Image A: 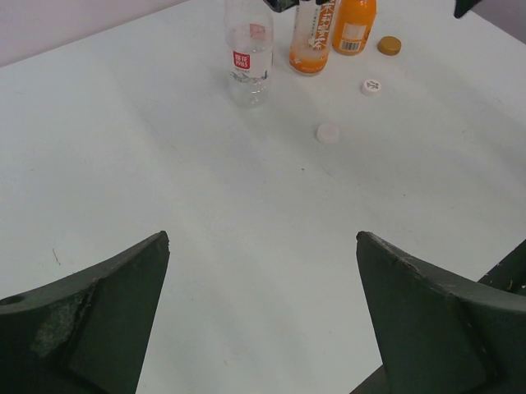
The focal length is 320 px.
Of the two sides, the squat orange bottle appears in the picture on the right.
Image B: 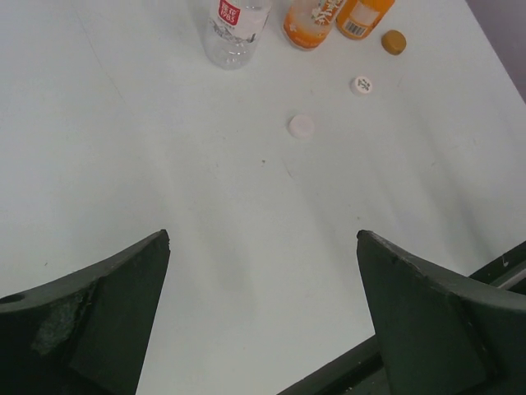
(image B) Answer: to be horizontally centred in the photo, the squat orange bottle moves left.
